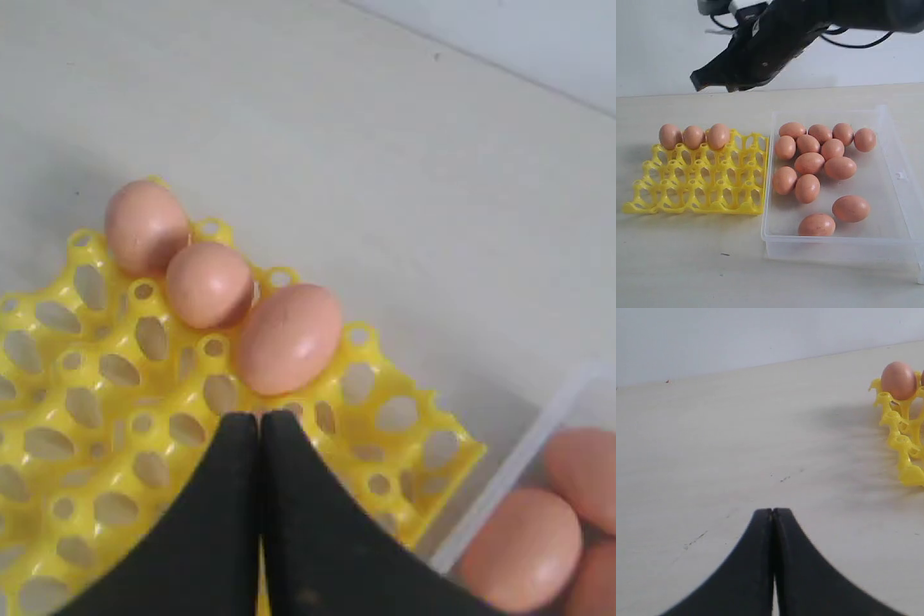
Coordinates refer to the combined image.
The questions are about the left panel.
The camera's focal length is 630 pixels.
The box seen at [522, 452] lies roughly 0.203 meters from the fingertips.
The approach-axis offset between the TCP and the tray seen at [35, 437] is 0.161 meters.
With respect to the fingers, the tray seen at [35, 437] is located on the left.
